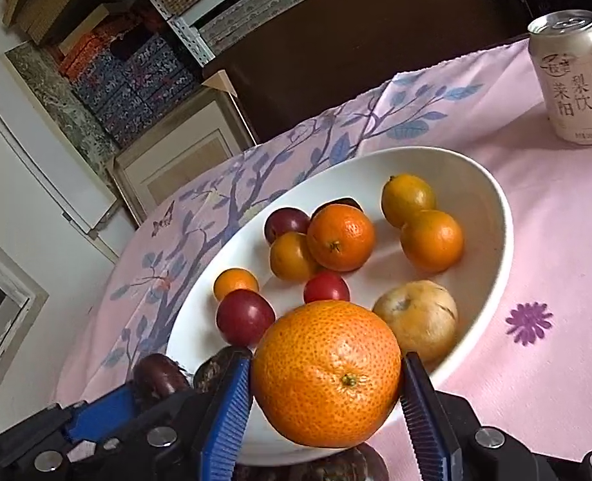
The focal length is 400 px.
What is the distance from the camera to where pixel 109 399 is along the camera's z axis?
17.4 cm

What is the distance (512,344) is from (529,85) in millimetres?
276

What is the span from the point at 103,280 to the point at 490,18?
1.531m

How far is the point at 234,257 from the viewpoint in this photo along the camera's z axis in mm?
349

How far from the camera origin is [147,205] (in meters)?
1.453

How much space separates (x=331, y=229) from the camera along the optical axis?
0.253 m

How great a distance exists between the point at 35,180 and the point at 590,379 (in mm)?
1579

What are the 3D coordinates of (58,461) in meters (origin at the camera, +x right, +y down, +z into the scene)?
(-0.052, 0.046, 0.064)

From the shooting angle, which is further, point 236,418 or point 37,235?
point 37,235

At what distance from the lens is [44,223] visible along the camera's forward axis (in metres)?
1.242

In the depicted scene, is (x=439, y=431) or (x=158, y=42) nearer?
(x=439, y=431)

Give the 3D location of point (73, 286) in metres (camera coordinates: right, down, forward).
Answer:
(-0.820, 0.155, 1.285)

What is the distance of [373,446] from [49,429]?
0.167 m

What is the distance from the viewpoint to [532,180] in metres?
0.238

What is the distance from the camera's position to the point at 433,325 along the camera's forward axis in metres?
0.163

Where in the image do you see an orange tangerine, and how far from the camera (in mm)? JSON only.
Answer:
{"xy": [328, 374], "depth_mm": 103}

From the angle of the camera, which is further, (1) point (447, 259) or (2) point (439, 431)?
(1) point (447, 259)

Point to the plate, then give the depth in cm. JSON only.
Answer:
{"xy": [493, 235], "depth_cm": 19.1}

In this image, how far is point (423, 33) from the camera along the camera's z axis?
2.939 feet
